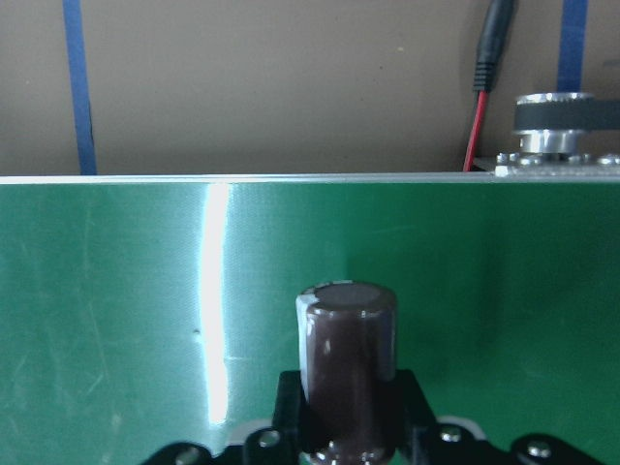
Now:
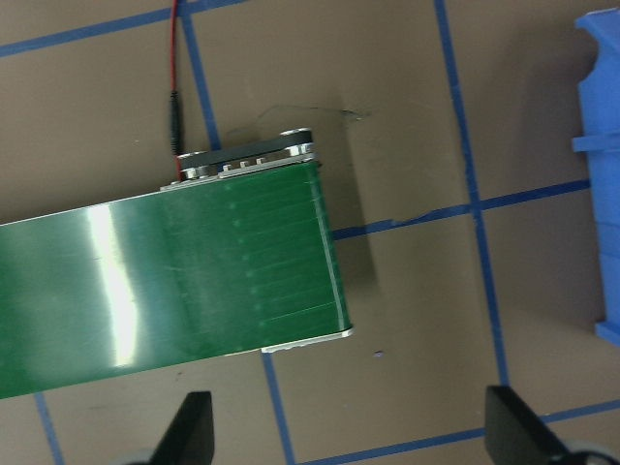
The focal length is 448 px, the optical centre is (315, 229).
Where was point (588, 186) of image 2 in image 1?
out of view
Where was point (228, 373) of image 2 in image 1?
out of view
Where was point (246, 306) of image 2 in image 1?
out of view
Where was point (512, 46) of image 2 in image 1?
out of view
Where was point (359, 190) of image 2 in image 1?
out of view
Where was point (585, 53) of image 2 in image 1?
out of view
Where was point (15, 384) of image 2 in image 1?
out of view
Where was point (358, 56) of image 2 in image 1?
out of view
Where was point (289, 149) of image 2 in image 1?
out of view
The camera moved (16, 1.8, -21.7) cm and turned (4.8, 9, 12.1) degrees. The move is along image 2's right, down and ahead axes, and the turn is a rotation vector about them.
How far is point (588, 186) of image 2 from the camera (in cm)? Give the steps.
Same point in image 1: out of view, so can't triangulate
Estimated depth ≈ 44.4 cm
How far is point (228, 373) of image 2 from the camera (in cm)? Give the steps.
Same point in image 1: out of view, so can't triangulate
Estimated depth ≈ 46.6 cm
